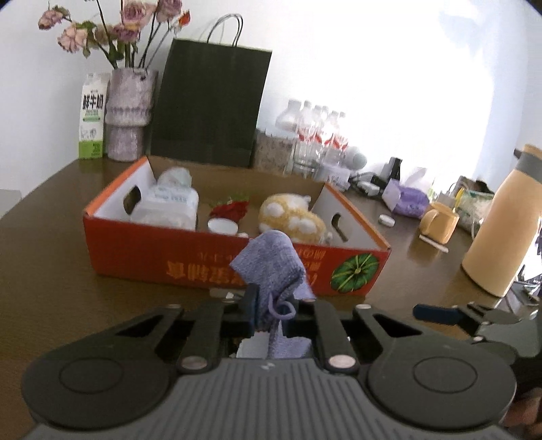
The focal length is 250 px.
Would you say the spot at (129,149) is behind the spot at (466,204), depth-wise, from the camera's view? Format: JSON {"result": false}
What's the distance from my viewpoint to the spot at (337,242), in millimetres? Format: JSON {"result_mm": 381}
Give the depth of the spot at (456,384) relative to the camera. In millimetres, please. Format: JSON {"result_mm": 39}
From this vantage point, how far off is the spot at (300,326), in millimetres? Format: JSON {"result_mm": 96}
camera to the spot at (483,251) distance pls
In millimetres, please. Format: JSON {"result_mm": 379}
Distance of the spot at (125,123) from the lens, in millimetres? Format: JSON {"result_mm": 514}
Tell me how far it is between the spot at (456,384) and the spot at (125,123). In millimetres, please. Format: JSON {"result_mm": 684}
